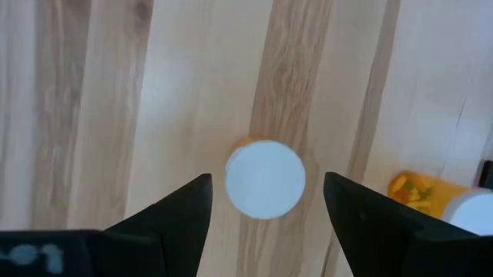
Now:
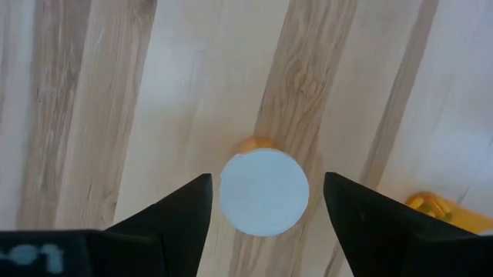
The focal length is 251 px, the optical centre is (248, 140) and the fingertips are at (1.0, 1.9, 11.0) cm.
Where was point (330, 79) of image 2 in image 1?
[313, 78]
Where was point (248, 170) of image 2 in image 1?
[251, 159]
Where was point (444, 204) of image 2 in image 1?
[425, 180]
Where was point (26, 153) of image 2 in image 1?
[34, 169]
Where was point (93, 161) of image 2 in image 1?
[100, 173]
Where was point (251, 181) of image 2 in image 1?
[255, 168]
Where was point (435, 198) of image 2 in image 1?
[417, 176]
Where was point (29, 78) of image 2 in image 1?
[33, 98]
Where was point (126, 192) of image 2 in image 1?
[133, 198]
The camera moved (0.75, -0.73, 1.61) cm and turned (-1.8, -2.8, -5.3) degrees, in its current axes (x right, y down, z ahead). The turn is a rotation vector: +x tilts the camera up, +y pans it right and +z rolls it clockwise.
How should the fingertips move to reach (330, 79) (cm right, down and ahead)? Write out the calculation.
In image 1: (313, 78)
Lens distortion: small
Corrected for the turn = (313, 78) rotated by (1.8, 2.8, 5.3) degrees = (333, 76)
Disparity in x = 333 - 330 = 3 px, too small to triangulate
Depth: about 18.5 cm
Right of the camera = (x - centre x) * depth / focal length = (330 - 248) * 18.5 / 251 = 6.0 cm
Down from the camera = (y - centre y) * depth / focal length = (79 - 140) * 18.5 / 251 = -4.5 cm
From the fingertips = (right, down, depth) - fingertips = (6.0, -4.5, 18.5) - (1.0, 1.9, 11.0) = (5.0, -6.4, 7.5) cm
Between the fingers? no
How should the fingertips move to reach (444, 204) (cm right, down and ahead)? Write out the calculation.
In image 1: (425, 180)
Lens distortion: small
Corrected for the turn = (425, 180) rotated by (1.8, 2.8, 5.3) degrees = (439, 190)
Disparity in y = 190 - 204 = -14 px
Pixels from centre = 190 - 140 = 50 px
Depth = (focal length * move down - pixels from centre * move ahead) / disparity = (251 * (-0.73) - 50 * 1.61) / (-14) = (-183.23 - 80.5) / (-14) = -263.73 / (-14) = 18.8 cm
Right of the camera: about 14.9 cm
Down from the camera: about 4.9 cm
From the fingertips = (right, down, depth) - fingertips = (14.9, 4.9, 18.8) - (1.0, 1.9, 11.0) = (13.9, 3.0, 7.8) cm
Between the fingers? no
